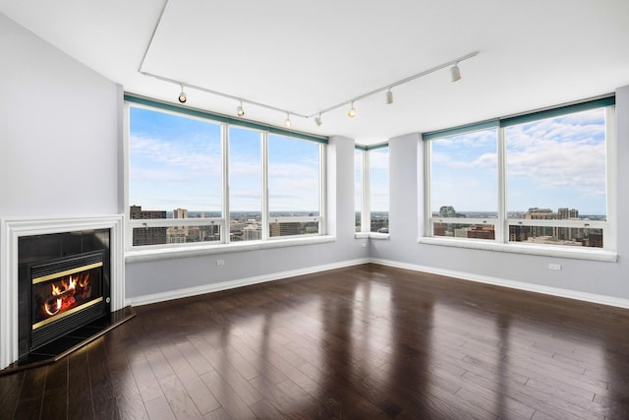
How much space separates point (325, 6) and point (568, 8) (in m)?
1.82

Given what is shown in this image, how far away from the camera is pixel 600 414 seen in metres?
1.68

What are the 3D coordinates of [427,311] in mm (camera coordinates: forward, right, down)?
(3396, 1378, 1240)

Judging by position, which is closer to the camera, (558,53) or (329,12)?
(329,12)

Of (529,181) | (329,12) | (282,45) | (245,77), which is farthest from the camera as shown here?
(529,181)

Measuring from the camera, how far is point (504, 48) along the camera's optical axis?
2596mm

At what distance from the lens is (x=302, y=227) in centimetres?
565

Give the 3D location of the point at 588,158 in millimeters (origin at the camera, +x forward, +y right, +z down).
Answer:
(3984, 3933, -734)

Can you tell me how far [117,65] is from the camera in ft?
9.59

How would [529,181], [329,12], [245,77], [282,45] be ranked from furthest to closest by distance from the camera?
[529,181]
[245,77]
[282,45]
[329,12]

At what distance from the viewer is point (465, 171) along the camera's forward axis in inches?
205

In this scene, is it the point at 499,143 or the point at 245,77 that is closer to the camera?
the point at 245,77

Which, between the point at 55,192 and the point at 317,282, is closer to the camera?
the point at 55,192

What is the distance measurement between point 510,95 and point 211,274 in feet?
16.1

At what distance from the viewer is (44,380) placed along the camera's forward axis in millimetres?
2012

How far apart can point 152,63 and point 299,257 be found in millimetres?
3656

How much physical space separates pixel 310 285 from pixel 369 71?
3.21 m

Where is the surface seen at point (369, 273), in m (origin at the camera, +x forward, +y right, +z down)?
(5.30, 1.04, 1.22)

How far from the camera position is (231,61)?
2.84m

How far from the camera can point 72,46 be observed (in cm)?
261

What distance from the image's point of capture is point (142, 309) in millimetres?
3439

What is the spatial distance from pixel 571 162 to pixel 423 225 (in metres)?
2.47

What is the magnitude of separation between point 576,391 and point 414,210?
393cm
